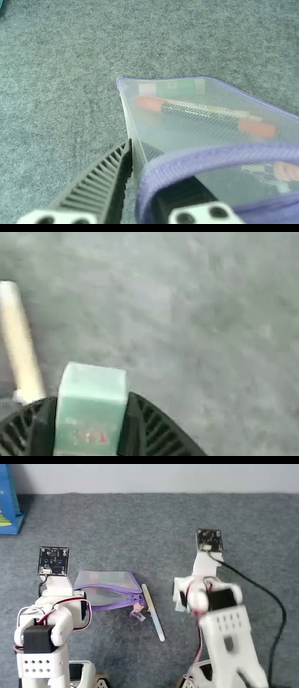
Identify whichever of the spot at (158,371) and the eraser at (89,392) lies farther from the camera.
Answer:
The spot at (158,371) lies farther out.
How far is the eraser at (89,392) from the spot at (158,371) (centimetres)? A rough figure will do.
Answer:
approx 12 centimetres
depth from camera for the spot at (240,279)
[centimetres] A rough figure will do.
Answer:
24 centimetres.
How far off is the spot at (216,355) from whoever took this picture (centimetres)? A rough figure will do.
Answer:
Depth: 24 centimetres.
Which lies at a shorter distance from the camera: the spot at (152,411) or the spot at (88,309)?
Answer:
The spot at (152,411) is in front.
How far away from the viewer does the spot at (204,454) sit (centimetres)? A rough figure will do.
Answer:
11 centimetres.
